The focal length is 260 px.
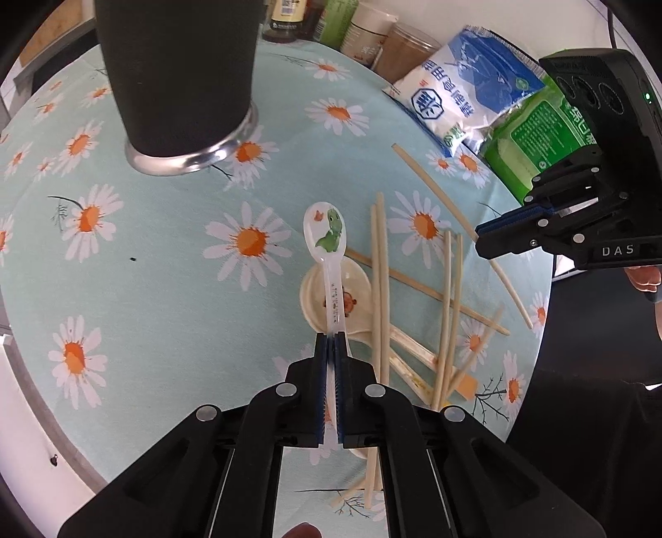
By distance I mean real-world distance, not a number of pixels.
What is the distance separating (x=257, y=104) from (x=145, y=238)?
0.15 metres

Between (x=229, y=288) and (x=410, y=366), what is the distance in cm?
12.2

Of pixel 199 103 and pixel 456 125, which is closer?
pixel 199 103

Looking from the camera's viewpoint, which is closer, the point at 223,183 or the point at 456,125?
the point at 223,183

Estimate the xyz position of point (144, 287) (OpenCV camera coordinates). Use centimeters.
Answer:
(-11.4, 0.6, 12.4)

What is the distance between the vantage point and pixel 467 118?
0.22 metres

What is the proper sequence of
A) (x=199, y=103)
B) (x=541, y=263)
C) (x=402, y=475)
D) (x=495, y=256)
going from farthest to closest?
(x=541, y=263), (x=495, y=256), (x=199, y=103), (x=402, y=475)

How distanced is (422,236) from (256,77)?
23.2 centimetres

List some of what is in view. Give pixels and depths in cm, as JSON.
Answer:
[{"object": "glossy white plastic spoon", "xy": [328, 248], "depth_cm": 11.9}, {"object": "pale blue daisy-print cloth", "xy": [173, 289], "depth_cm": 13.0}, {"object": "cream spoon", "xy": [352, 298], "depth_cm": 13.0}]

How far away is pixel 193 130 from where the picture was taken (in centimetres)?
12.9

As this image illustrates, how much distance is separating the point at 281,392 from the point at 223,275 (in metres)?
0.09

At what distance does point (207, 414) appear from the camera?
0.06 meters

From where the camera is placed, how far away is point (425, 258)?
7.28 inches

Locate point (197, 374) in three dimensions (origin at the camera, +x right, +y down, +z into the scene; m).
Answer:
(-0.075, 0.054, 0.121)

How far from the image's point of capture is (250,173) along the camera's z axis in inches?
6.46

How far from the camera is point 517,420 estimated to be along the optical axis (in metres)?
0.17

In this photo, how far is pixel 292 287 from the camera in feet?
0.49

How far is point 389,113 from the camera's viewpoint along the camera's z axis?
0.23 metres
